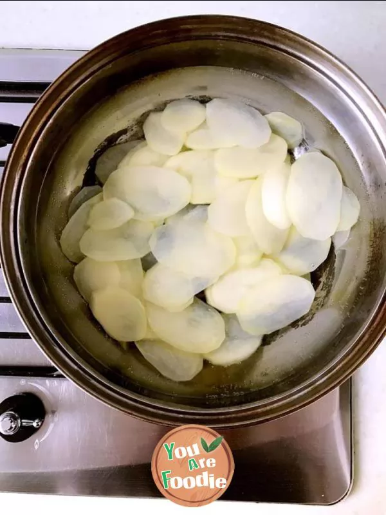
Prompt: The boiled potato slice seen at (314, 196): how wide?
Response: Around 3.9 cm.

Prompt: Before I go further, how long is the boiled potato slice seen at (314, 196)?
Response: Around 6.2 cm.

Prompt: Determine the physical width of the pile of potato slices seen at (207, 235).
Response: Around 20.2 cm.

